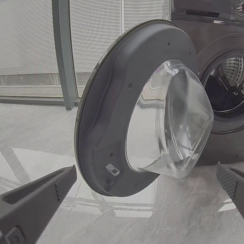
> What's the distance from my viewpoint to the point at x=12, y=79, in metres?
about 1.49m
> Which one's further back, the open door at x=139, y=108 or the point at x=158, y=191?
the point at x=158, y=191
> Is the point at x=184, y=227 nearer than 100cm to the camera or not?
yes
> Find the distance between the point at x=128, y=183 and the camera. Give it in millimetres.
about 341mm
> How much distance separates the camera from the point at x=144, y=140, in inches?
about 11in
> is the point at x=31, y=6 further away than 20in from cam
yes
